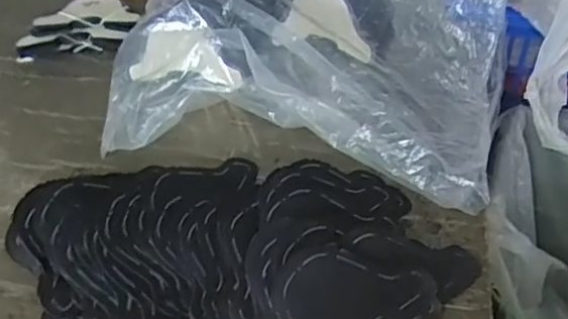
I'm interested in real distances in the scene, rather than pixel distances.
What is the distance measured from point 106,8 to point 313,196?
42.0cm

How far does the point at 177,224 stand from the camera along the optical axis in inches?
19.06

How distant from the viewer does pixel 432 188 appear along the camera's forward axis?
1.519 ft

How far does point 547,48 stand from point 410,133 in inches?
10.13

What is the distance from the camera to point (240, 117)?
2.032 feet

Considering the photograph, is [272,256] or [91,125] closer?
[272,256]

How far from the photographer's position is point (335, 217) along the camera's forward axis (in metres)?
0.48

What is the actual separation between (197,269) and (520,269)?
0.38m

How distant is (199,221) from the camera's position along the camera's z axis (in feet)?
1.59

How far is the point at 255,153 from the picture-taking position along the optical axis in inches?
22.81

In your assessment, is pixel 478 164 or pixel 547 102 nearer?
pixel 478 164

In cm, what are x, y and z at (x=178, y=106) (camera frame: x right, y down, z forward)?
(-10.5, -5.2, 57.5)

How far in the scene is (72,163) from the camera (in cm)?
58.1

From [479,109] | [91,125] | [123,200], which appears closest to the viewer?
[123,200]

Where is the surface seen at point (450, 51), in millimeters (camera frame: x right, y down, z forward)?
(165, -107, 579)

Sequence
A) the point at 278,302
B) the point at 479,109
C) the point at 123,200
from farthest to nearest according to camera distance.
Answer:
the point at 479,109
the point at 123,200
the point at 278,302

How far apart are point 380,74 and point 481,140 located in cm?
11.7

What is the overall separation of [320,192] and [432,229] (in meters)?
0.10

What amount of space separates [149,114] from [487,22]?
343 mm

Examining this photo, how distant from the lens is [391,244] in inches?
18.17

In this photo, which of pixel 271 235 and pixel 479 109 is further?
pixel 479 109

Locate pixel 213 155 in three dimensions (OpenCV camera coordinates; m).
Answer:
(-0.070, -0.004, 0.577)

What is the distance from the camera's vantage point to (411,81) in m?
0.58
